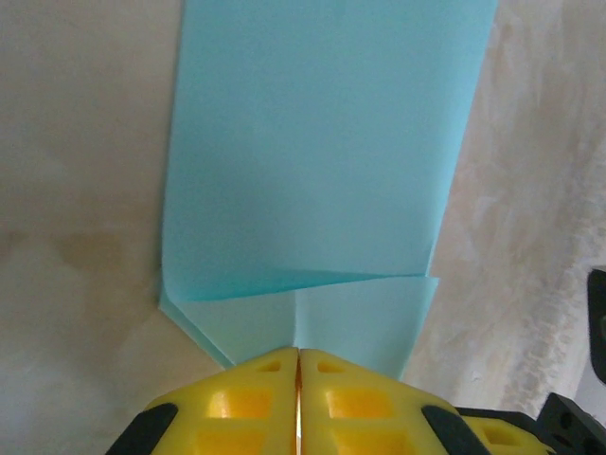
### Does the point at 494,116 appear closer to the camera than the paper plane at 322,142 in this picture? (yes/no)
no

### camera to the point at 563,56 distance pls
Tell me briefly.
Depth: 17.9 cm.

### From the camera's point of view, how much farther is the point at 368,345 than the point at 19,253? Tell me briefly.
I'd say 6.9 cm.

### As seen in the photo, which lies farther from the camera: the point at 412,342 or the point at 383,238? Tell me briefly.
That would be the point at 412,342.

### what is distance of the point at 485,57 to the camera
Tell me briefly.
The point at 485,57 sits about 12.9 cm away.

